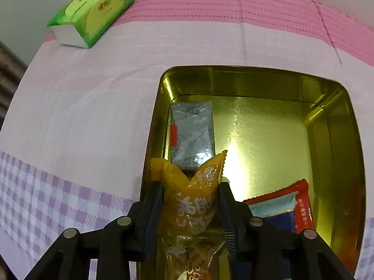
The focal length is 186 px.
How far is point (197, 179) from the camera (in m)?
0.115
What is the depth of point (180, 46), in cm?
21.5
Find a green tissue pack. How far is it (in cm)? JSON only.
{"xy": [95, 10], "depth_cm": 20.7}
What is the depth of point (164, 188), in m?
0.118
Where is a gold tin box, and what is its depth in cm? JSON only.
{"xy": [335, 127], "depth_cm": 14.6}
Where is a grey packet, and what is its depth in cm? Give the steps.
Location: (193, 130)
Endpoints: (176, 139), (214, 137)
Size in the image = √((214 - 176)² + (139 - 137)²) = 38 px
Actual size ≈ 3.0 cm
Distance = focal length × actual size / size in the image = 186 × 3.0 / 38 = 14.7 cm
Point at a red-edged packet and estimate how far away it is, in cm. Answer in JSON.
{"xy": [287, 205], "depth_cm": 11.8}
